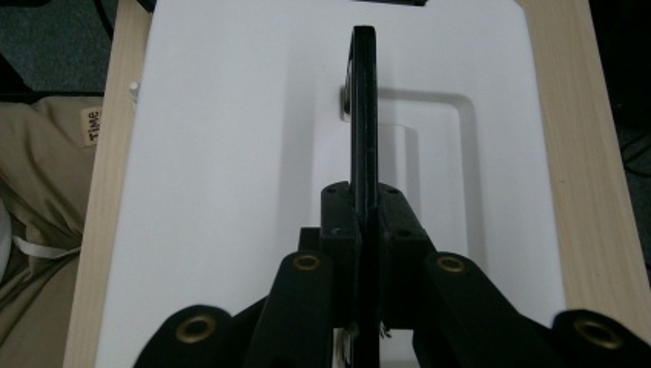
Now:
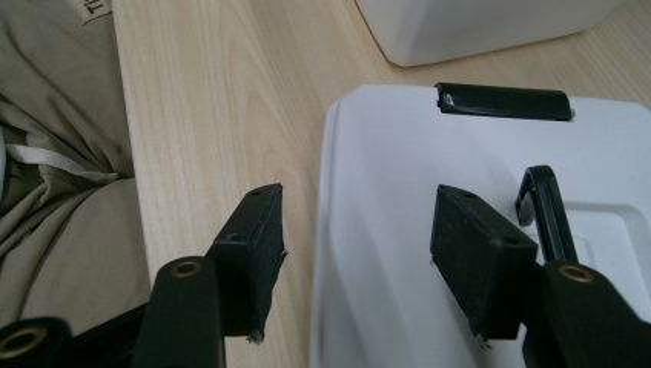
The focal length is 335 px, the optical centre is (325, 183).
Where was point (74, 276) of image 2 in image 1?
[29, 348]
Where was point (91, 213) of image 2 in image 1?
[55, 294]
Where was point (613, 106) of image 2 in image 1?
out of view
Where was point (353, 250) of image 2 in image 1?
out of view
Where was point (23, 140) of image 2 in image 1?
[23, 232]
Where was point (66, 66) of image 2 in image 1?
[64, 176]
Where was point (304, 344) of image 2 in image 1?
out of view
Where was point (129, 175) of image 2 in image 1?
hidden
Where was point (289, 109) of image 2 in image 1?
hidden
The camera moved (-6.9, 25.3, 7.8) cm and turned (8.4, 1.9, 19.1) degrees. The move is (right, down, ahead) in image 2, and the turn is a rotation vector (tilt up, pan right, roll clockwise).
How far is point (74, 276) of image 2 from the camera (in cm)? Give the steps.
In image 1: (29, 348)
Lens distortion: small
Corrected for the turn = (29, 348) rotated by (-8.4, -1.9, -19.1) degrees = (63, 527)
Disparity in y = 527 - 276 = 251 px
Pixels from centre = 527 - 183 = 344 px
Depth = (focal length * move down - pixels from centre * move ahead) / disparity = (335 * 25.3 - 344 * 7.8) / 251 = (8475.5 - 2683.2) / 251 = 5792.3 / 251 = 23.1 cm
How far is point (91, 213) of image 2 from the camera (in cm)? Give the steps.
In image 1: (55, 294)
Lens distortion: small
Corrected for the turn = (55, 294) rotated by (-8.4, -1.9, -19.1) degrees = (78, 451)
Disparity in y = 451 - 213 = 238 px
Pixels from centre = 451 - 183 = 268 px
Depth = (focal length * move down - pixels from centre * move ahead) / disparity = (335 * 25.3 - 268 * 7.8) / 238 = (8475.5 - 2090.4) / 238 = 6385.1 / 238 = 26.8 cm
